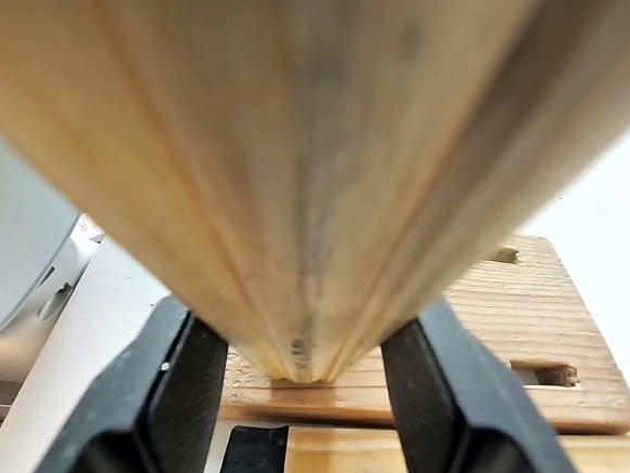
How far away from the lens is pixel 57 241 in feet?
0.59

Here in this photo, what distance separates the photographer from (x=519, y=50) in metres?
0.03

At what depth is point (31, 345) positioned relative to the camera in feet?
0.60

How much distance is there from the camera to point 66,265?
0.680ft

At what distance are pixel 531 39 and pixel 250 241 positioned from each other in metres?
0.04

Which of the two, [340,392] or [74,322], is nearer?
[340,392]

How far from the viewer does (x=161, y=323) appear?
0.223 ft

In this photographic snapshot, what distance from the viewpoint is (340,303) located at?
60 millimetres

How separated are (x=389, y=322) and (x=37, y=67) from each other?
6.5 cm

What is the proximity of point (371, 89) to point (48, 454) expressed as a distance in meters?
0.07

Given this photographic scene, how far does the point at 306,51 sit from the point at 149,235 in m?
0.03

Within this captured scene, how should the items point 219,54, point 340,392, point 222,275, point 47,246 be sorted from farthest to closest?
point 47,246
point 340,392
point 222,275
point 219,54

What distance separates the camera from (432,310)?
0.229 ft

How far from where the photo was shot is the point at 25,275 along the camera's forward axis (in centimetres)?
16.9

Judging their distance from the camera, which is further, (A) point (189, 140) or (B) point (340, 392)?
(B) point (340, 392)

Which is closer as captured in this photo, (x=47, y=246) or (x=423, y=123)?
(x=423, y=123)

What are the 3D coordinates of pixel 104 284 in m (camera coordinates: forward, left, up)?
(0.212, 0.137, -0.031)

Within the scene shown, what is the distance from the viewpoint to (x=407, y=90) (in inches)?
1.31

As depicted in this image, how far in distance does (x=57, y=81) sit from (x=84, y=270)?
23.0cm

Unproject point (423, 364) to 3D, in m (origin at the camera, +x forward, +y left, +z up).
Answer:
(0.062, -0.021, -0.025)

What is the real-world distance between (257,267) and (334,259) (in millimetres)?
12

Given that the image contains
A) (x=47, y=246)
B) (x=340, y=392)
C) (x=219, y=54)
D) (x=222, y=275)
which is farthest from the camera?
(x=47, y=246)

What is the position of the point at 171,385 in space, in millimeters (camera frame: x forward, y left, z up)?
(59, 26, -27)
